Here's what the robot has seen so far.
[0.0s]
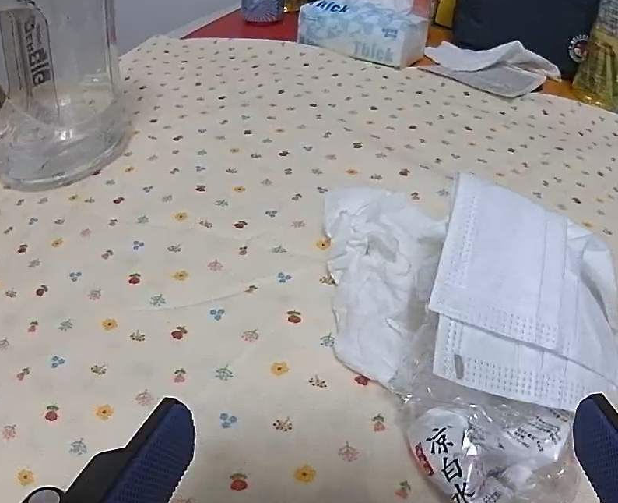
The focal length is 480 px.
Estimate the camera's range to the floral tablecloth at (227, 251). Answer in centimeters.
26.5

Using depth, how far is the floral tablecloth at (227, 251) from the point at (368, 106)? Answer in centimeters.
23.3

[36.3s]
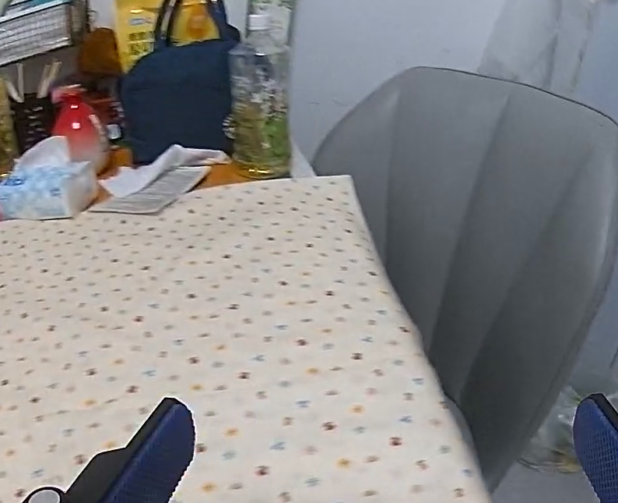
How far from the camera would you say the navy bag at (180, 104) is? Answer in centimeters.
69.1

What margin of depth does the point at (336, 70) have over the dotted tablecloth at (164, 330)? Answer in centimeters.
64.6

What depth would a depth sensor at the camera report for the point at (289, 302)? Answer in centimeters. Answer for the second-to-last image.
23.8

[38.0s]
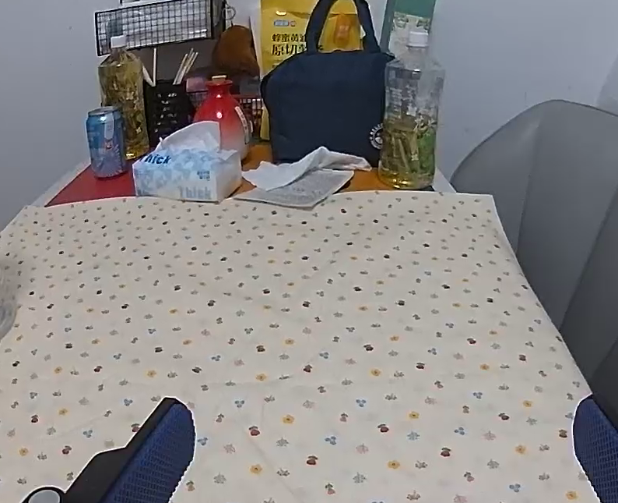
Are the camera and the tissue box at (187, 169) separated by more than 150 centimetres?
nope

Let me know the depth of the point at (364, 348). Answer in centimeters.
38.8

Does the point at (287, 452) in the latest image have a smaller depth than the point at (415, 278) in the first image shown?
nope

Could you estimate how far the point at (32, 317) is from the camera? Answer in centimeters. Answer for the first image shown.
22.0

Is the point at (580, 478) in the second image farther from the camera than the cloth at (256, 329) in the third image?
yep

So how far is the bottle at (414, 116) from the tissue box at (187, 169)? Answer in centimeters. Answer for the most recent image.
32.3

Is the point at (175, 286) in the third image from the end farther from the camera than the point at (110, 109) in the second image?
nope

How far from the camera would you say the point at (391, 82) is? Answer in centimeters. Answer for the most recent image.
64.8

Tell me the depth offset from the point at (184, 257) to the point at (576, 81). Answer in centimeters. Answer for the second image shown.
43.6

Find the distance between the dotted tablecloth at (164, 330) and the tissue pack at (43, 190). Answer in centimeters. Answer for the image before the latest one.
31.8

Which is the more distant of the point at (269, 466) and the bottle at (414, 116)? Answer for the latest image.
bottle at (414, 116)

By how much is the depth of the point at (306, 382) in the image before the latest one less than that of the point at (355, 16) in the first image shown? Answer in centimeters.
15.2

